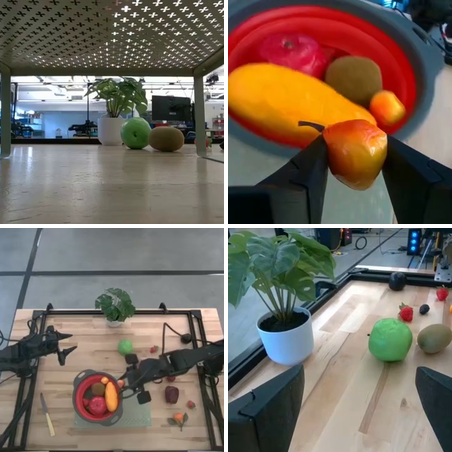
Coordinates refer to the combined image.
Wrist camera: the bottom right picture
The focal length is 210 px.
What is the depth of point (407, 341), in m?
0.36
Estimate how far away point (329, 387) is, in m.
0.35
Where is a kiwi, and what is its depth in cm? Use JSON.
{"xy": [434, 338], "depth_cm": 37.6}
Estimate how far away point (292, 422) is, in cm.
9.0
